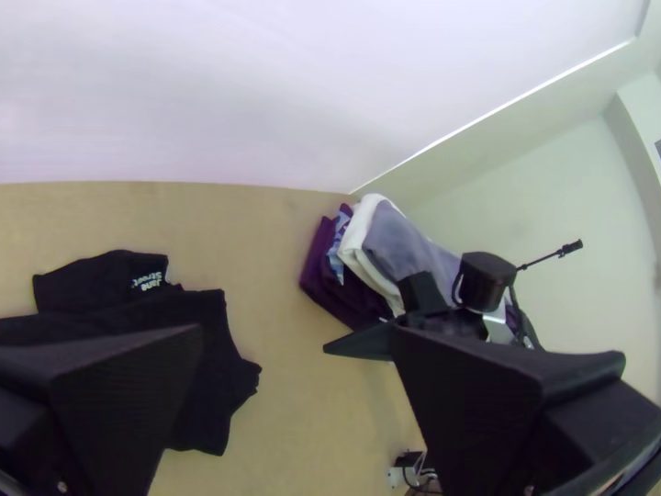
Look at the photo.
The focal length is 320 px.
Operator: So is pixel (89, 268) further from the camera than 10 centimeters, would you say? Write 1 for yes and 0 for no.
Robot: 1
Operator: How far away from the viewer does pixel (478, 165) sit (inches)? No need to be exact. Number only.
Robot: 61
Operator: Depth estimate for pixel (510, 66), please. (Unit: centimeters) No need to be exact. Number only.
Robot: 67
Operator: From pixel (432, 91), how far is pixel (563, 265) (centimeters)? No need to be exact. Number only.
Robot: 152
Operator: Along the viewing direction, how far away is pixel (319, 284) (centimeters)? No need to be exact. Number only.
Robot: 57
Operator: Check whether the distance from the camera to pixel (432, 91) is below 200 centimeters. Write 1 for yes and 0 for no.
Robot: 1
